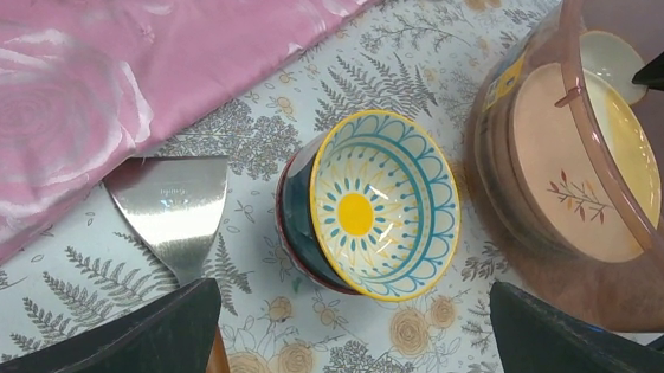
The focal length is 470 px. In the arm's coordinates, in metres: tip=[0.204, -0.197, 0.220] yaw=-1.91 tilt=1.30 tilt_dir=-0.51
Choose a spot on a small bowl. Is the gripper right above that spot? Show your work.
Small bowl: at (384, 197)
Where the gripper would land: (201, 356)
Offset right in the picture ≈ 0.103 m
Offset up in the picture ≈ 0.116 m
Picture right, in the arm's axes = (cos(yaw), sin(yaw)) = (cos(-1.91), sin(-1.91)) = (-0.333, -0.943)
Picture up, in the arm's axes = (-sin(yaw), cos(yaw)) = (0.943, -0.333)
Move = offset right * picture right + offset up * picture up = 0.103 * (-0.333, -0.943) + 0.116 * (0.943, -0.333) = (0.075, -0.136) m
New position = tip + move = (0.204, -0.197) + (0.075, -0.136) = (0.279, -0.333) m
Distance to move = sqrt(0.075^2 + (-0.136)^2) = 0.155 m
Lined up (within 0.02 m)? 0.155 >= 0.02, so no
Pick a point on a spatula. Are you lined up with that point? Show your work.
Spatula: at (168, 197)
Where the gripper would land: (201, 356)
Offset right in the picture ≈ -0.038 m
Offset up in the picture ≈ 0.105 m
Picture right, in the arm's axes = (cos(yaw), sin(yaw)) = (cos(-1.91), sin(-1.91)) = (-0.333, -0.943)
Picture up, in the arm's axes = (-sin(yaw), cos(yaw)) = (0.943, -0.333)
Move = offset right * picture right + offset up * picture up = -0.038 * (-0.333, -0.943) + 0.105 * (0.943, -0.333) = (0.112, 0.001) m
New position = tip + move = (0.204, -0.197) + (0.112, 0.001) = (0.316, -0.196) m
Distance to move = sqrt(0.112^2 + 0.001^2) = 0.112 m
Lined up (within 0.02 m)? 0.112 >= 0.02, so no
